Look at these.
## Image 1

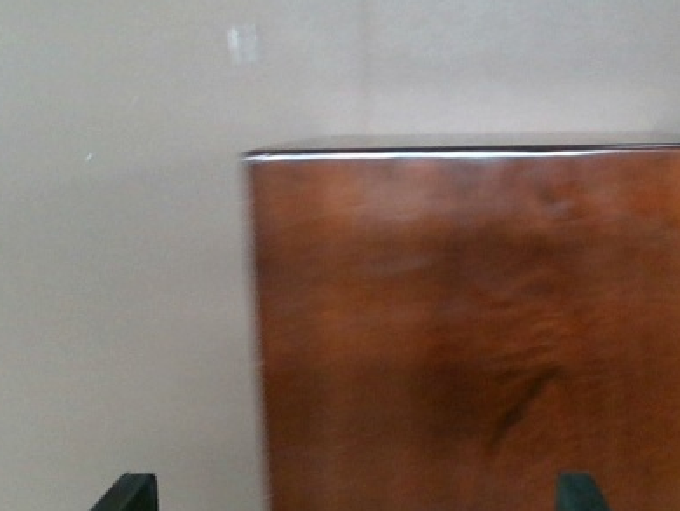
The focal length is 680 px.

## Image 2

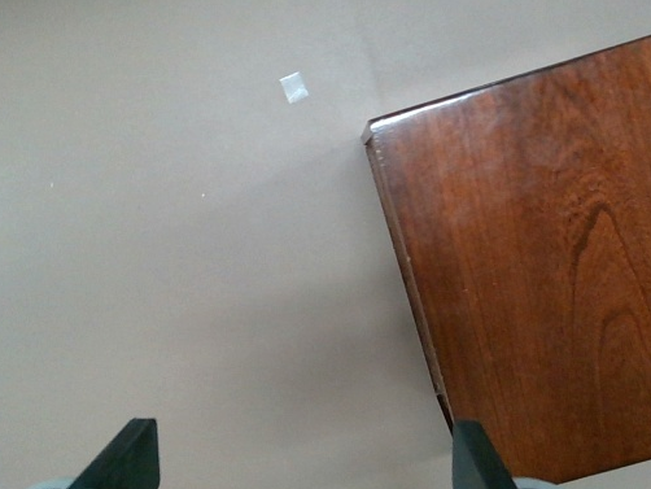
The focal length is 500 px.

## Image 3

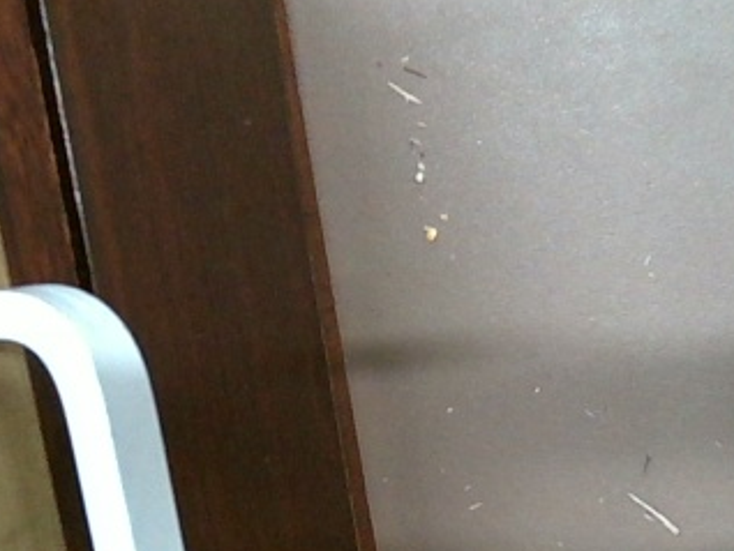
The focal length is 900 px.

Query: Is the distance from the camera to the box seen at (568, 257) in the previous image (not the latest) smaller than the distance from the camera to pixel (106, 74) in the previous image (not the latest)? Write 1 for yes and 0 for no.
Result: 1
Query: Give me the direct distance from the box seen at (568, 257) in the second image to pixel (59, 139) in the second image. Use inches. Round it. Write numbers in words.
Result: Twenty-two inches
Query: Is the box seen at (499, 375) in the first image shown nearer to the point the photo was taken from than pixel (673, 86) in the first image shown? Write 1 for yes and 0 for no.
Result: 1
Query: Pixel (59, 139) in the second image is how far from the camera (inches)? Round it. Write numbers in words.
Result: Twenty-four inches
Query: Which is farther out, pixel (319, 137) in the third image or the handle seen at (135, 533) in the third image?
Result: Pixel (319, 137) in the third image
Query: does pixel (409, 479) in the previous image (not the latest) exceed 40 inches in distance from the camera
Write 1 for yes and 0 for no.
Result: 0
